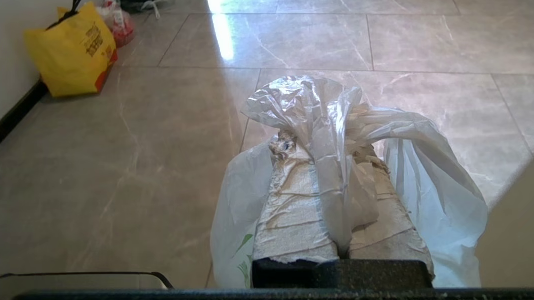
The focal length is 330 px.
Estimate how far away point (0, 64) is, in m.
1.05
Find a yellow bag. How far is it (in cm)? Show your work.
Position in the image: (70, 50)
Edges: (40, 74), (109, 30)
Size in pixels = sqrt((109 - 40)^2 + (74 - 30)^2) = 82 px
Physical size: about 28.5 cm
Distance from the camera = focal length * physical size / size in pixels = 330 * 28.5 / 82 = 114.7 cm
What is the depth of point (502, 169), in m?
0.90
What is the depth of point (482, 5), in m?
1.51
